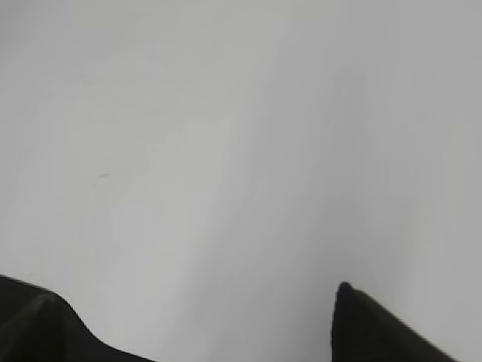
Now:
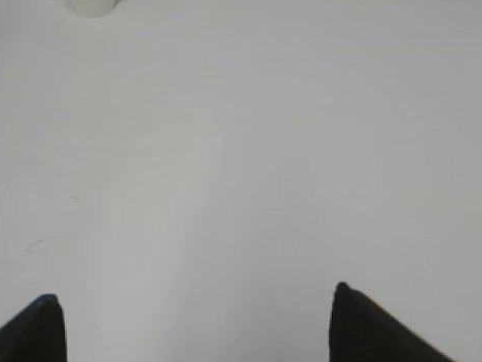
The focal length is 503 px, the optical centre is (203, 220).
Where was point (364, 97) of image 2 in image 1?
[466, 23]
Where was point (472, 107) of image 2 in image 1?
out of view
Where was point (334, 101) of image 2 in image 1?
[430, 27]
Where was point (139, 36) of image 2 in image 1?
out of view
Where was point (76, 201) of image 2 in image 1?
[140, 136]
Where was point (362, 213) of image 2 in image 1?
[437, 169]
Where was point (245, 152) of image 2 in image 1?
[319, 89]
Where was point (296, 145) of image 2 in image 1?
[377, 83]
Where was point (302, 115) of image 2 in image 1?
[390, 44]
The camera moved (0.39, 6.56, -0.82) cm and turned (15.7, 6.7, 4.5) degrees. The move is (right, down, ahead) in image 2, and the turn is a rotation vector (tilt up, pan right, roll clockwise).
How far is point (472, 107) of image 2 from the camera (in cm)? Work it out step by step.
Match in image 1: out of view, so can't triangulate
Depth ≈ 50.7 cm
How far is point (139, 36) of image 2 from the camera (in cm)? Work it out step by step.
Match in image 1: out of view, so can't triangulate
Depth ≈ 53.1 cm
